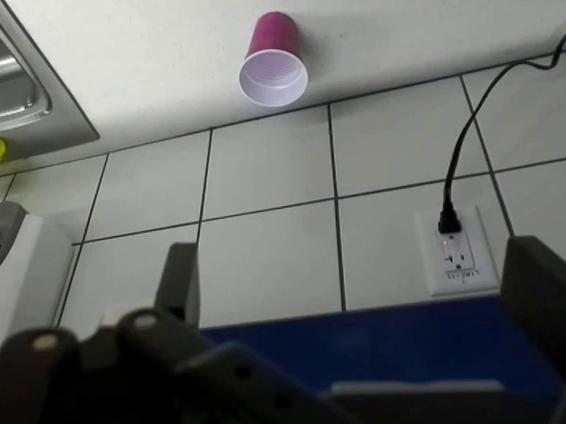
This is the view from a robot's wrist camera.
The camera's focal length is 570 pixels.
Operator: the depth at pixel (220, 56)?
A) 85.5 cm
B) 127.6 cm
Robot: A
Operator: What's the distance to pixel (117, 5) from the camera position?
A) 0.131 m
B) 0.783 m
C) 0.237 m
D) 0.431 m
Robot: B
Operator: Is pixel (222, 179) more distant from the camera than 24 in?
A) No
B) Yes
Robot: B
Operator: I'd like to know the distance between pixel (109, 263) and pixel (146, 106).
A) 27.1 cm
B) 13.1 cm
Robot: A
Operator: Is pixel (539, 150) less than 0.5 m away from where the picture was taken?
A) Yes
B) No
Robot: B
